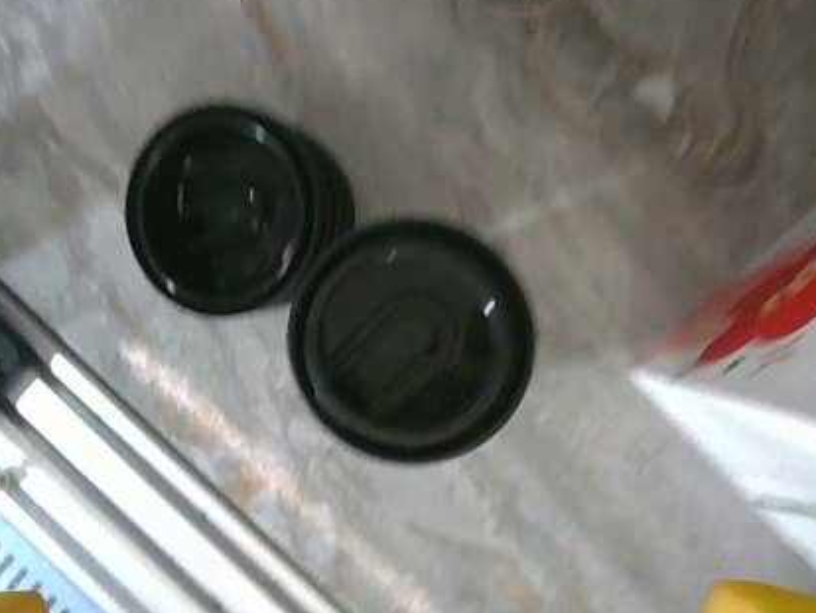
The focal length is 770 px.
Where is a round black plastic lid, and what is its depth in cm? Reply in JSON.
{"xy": [408, 324], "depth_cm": 26.2}
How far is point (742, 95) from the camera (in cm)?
36.1
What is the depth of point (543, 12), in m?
0.37
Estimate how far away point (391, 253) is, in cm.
26.6
